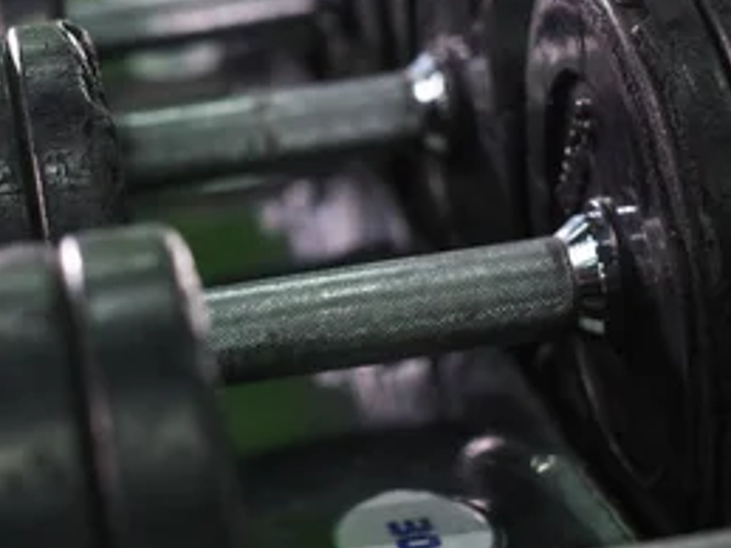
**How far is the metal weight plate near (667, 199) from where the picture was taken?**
Approximately 77.1 cm.

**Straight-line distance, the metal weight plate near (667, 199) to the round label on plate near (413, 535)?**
Best guess: 18.0 cm.

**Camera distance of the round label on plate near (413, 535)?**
About 88.6 cm.

